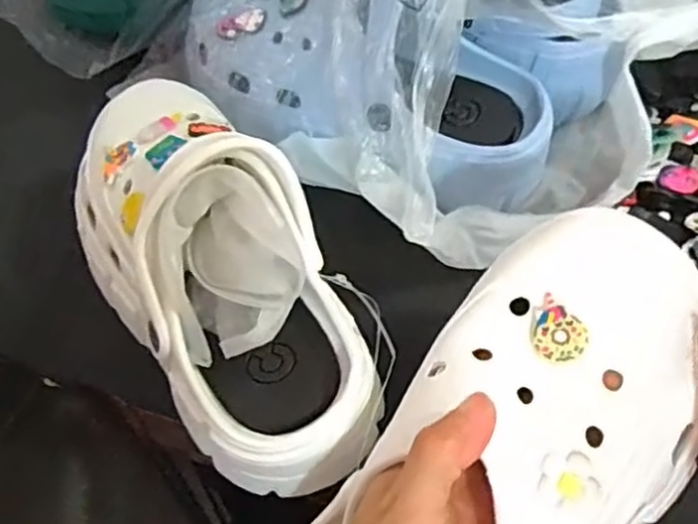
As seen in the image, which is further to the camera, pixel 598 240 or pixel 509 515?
pixel 598 240

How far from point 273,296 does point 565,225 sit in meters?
0.136

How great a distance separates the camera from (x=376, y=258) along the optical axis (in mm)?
433

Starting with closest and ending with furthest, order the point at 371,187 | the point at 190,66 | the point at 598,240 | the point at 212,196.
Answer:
1. the point at 598,240
2. the point at 212,196
3. the point at 371,187
4. the point at 190,66

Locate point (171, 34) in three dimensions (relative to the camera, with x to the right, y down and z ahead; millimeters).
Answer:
(-121, -154, 463)

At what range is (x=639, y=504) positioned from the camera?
0.276 m

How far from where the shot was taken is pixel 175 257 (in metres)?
0.315

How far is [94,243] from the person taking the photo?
1.203 ft

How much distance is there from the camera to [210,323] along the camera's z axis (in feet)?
1.099

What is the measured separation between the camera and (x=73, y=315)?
1.149 m

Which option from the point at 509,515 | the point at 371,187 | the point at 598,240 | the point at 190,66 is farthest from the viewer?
the point at 190,66

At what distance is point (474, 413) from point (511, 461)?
0.124ft

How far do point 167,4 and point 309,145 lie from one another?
14.0 centimetres

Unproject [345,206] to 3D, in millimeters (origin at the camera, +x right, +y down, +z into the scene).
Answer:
(-3, -34, 434)

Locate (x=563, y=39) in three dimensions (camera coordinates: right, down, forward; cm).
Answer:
(12.5, -13.1, 42.3)

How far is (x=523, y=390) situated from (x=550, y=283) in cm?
4.6

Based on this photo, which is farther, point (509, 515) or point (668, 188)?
point (668, 188)

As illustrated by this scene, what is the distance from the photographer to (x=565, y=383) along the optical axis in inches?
11.16

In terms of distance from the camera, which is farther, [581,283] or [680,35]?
[680,35]

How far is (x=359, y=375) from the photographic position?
311 millimetres

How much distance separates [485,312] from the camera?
30.0 centimetres

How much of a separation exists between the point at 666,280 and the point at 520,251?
5.7 cm

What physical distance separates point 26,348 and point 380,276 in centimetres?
86.5
